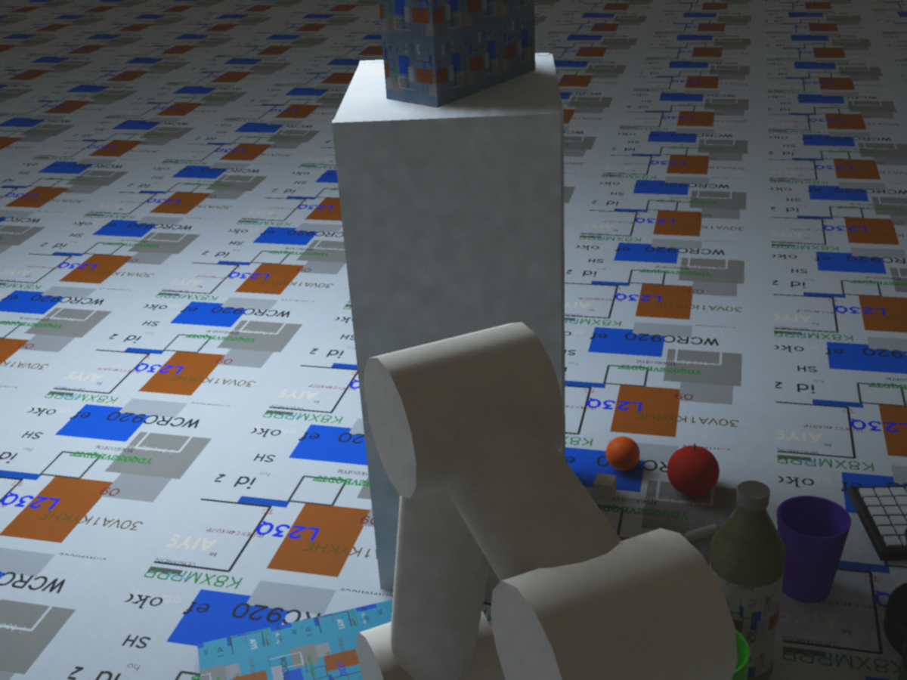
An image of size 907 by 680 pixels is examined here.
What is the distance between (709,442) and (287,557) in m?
0.589

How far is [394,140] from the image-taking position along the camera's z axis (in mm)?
1011

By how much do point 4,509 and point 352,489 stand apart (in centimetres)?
45.8

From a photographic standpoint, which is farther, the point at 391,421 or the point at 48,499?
the point at 48,499

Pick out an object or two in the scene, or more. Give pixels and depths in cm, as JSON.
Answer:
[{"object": "cup", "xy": [809, 552], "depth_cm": 116.1}, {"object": "block", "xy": [605, 487], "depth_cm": 137.8}]

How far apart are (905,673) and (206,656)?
70.2 cm

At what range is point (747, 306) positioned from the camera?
1.853 meters

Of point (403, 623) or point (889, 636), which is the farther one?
point (889, 636)

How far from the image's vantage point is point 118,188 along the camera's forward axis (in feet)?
8.422

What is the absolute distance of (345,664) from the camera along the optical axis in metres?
1.130

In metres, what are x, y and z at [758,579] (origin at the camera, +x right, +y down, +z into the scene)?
(0.288, 0.226, 1.033)

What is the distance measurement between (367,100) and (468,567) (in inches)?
20.39

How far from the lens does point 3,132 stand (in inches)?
119.79

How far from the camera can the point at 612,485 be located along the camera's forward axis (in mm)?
1376

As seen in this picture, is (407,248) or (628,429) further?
(628,429)

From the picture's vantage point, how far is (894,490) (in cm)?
134.7

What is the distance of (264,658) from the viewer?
3.751ft

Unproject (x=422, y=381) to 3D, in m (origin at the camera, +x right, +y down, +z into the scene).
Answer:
(-0.017, 0.024, 0.623)
